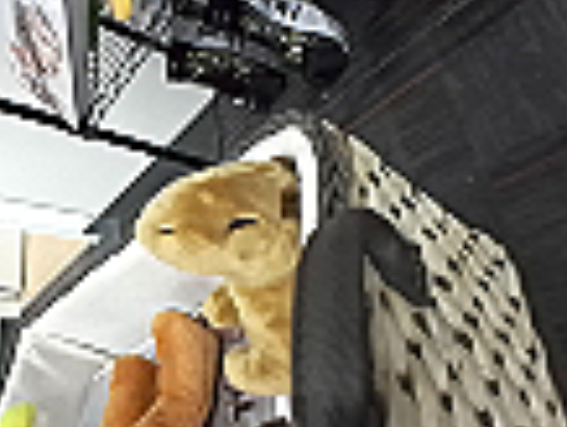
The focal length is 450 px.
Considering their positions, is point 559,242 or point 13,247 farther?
point 13,247

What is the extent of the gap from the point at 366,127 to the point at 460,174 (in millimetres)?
267

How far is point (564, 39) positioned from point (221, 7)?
1.914 ft

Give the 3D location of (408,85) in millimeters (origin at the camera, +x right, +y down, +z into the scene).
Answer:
(270, -280, 1040)

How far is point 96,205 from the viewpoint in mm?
1858

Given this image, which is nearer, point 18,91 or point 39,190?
point 18,91

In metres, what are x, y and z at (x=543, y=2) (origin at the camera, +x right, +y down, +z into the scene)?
(0.456, -0.373, 0.864)

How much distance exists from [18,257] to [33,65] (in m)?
2.62

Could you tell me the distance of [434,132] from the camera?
97.1cm

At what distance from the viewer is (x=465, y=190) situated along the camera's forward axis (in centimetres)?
90.4

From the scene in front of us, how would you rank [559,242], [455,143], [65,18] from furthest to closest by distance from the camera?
1. [455,143]
2. [559,242]
3. [65,18]

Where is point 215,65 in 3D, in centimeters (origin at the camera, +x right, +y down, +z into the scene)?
(-13.6, -29.6, 90.3)

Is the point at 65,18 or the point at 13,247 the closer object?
the point at 65,18

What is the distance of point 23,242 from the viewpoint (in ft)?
9.86

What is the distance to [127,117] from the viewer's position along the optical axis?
144.6 centimetres

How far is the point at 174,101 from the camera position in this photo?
1437 mm

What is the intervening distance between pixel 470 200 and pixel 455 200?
28 mm

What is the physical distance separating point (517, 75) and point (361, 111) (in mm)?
341

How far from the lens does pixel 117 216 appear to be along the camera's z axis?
78.18 inches

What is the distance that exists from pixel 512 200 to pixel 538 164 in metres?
0.07

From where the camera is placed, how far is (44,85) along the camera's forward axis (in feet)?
2.58

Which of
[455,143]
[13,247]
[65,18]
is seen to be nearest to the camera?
[65,18]

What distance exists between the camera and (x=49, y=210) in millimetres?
1795
